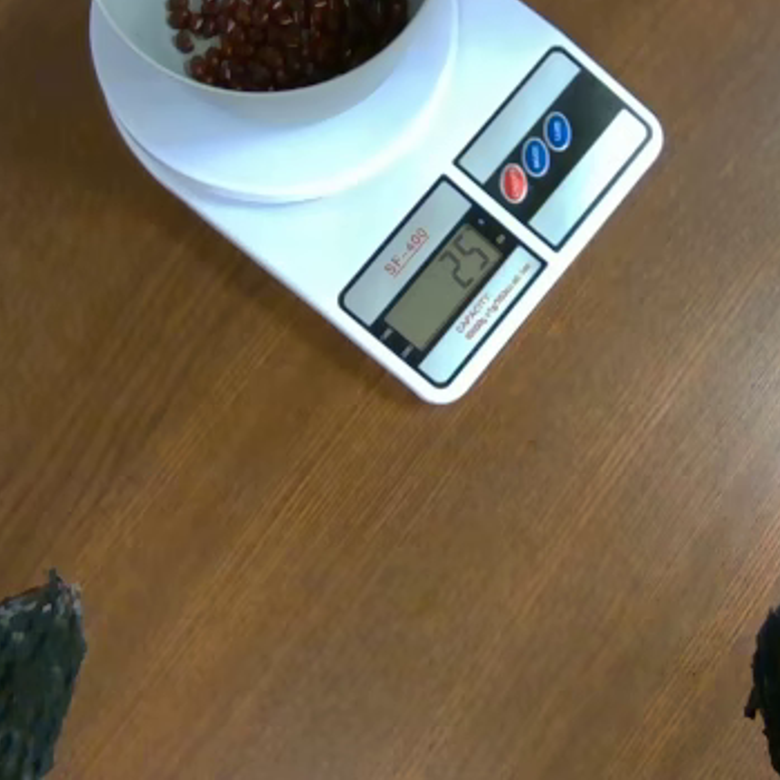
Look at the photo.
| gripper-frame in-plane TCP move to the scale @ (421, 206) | left: 0.3 centimeters, up: 0.7 centimeters |
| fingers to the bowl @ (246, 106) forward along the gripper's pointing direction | 18.7 centimeters |
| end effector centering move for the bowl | left: 6.1 centimeters, up: 4.8 centimeters |
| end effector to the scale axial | 22.0 centimeters |
